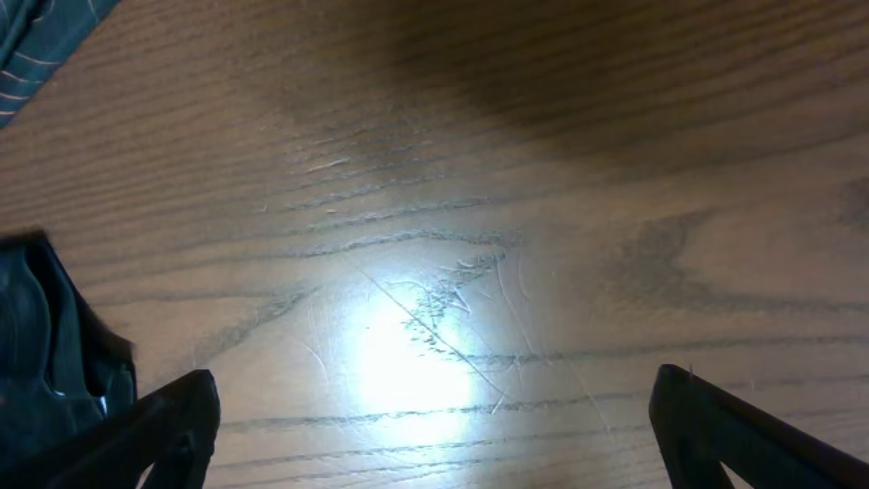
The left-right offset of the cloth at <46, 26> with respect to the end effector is 14.4 centimetres left.
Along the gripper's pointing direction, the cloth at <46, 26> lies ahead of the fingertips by 10.9 centimetres.
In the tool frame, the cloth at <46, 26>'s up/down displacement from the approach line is 7.7 centimetres up.
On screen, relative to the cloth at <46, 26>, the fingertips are lower.
